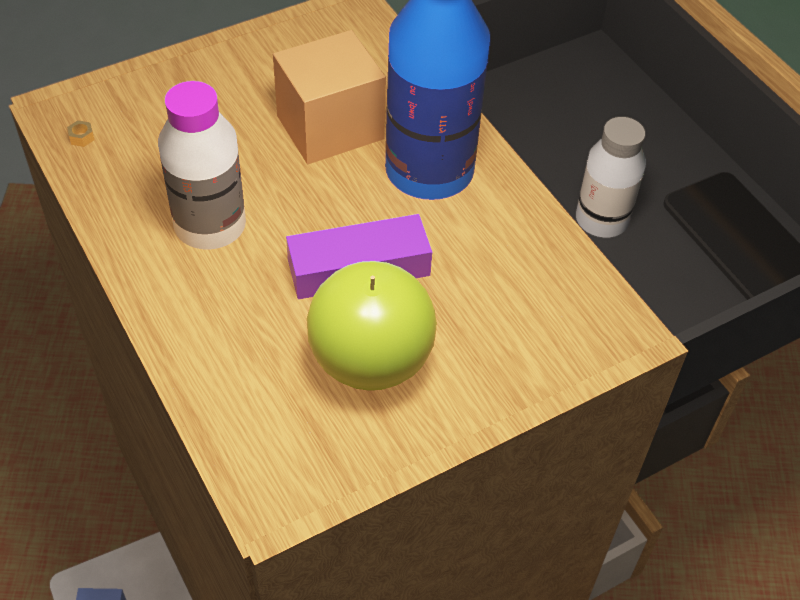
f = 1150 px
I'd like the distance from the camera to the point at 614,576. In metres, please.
1.074 m from the camera.
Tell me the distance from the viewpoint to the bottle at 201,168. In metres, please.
0.681 m or so.
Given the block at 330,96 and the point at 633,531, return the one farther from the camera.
That's the point at 633,531.
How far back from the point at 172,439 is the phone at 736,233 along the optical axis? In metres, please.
Close to 0.203 m.
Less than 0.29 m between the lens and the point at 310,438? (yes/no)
No
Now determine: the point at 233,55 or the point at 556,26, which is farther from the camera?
The point at 556,26, it's more distant.
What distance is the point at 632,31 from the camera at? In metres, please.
1.019 m, roughly.
